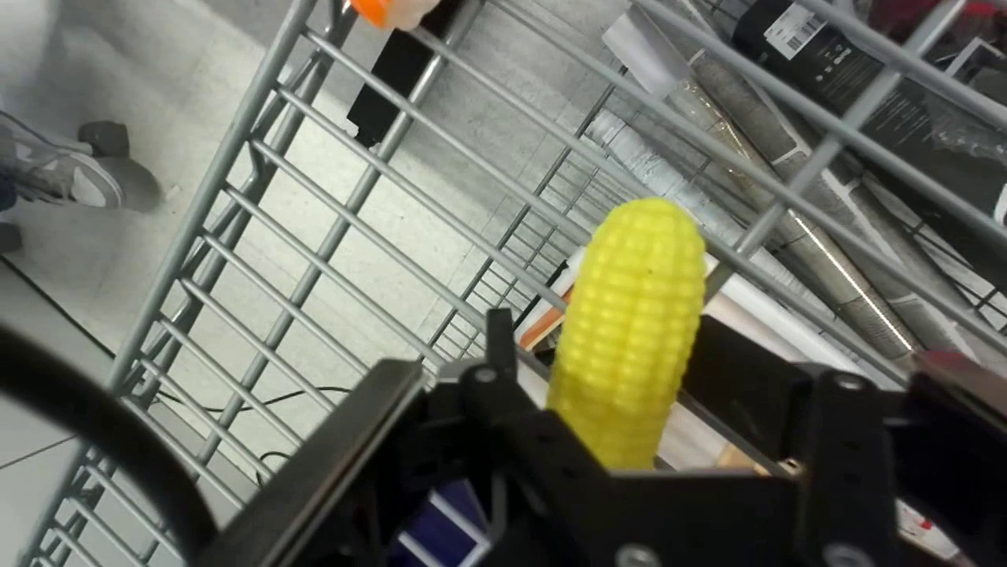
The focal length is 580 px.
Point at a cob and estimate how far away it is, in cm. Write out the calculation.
Position in the image: (633, 338)
Edges: (565, 313), (691, 351)
Apparent span = √((691 - 565)² + (351 - 313)²) = 132 px
True span ≈ 3.3 cm
Distance from the camera = focal length · true span / apparent span = 580 · 3.3 / 132 = 14.5 cm
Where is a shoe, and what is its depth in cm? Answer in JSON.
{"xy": [97, 185], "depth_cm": 95.6}
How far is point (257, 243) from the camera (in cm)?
101.1
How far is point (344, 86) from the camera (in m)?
0.931
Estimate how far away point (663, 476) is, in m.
0.098
